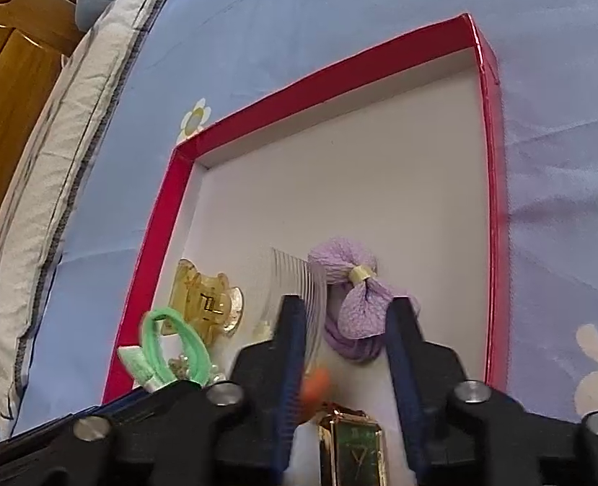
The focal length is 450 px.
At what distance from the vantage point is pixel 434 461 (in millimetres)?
69

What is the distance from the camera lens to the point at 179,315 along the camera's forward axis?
20.8 cm

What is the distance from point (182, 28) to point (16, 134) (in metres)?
0.587

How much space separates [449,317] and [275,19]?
0.885 feet

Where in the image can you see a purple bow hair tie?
(357, 298)

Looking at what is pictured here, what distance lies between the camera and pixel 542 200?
13.1 centimetres

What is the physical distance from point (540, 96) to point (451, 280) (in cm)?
7.7

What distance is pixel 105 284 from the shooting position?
358 mm

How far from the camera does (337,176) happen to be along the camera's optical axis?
205 mm

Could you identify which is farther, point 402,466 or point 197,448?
point 402,466

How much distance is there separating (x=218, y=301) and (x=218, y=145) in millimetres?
109

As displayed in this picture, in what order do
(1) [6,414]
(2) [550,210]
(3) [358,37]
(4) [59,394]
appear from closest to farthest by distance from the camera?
1. (2) [550,210]
2. (3) [358,37]
3. (4) [59,394]
4. (1) [6,414]

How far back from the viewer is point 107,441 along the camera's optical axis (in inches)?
2.81

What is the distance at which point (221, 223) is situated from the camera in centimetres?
26.0

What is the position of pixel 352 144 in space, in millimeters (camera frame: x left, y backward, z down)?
(-25, -204, -46)

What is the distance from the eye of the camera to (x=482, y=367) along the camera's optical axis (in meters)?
0.127

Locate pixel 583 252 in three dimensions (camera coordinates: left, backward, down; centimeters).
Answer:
(-8.6, -11.5, 0.5)

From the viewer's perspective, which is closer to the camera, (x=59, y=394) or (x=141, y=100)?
(x=59, y=394)
